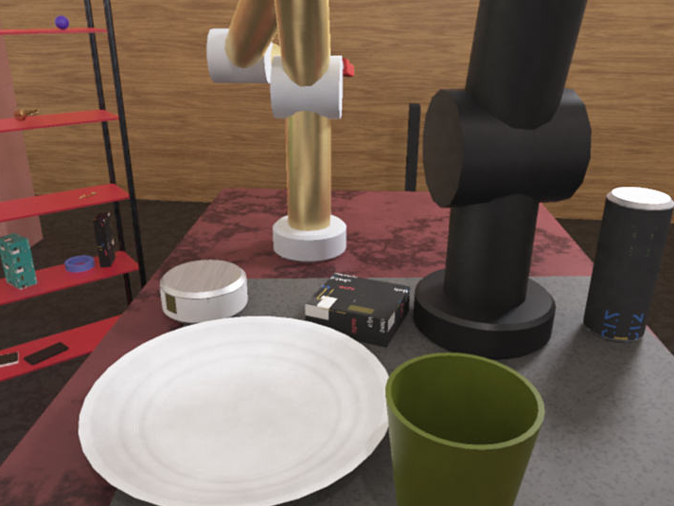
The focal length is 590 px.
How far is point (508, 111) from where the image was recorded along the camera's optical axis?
0.45m

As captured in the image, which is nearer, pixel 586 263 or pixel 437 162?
pixel 437 162

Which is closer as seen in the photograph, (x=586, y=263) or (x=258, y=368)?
(x=258, y=368)

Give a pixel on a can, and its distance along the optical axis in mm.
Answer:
[203, 291], 555 mm

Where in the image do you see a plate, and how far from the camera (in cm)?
(235, 414), 43.8 cm

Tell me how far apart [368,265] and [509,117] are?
290 mm

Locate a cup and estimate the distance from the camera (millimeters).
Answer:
(461,415), 353 millimeters

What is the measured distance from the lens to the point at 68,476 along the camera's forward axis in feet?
1.26

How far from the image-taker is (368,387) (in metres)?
0.45

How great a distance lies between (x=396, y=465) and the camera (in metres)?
0.32

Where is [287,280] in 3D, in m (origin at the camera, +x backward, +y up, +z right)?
(-0.657, -0.031, -0.056)

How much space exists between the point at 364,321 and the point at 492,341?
4.39 inches

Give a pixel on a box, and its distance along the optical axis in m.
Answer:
[360,308], 0.539 m

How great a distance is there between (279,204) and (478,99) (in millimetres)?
494

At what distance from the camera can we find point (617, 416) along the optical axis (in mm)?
447

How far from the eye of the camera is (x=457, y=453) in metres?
0.28

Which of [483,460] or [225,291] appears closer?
[483,460]

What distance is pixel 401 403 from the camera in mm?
335

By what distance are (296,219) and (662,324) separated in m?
2.20

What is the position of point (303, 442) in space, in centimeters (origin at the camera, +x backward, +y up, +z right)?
(-41.1, -13.2, -2.3)

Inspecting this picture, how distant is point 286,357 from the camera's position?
0.50 m
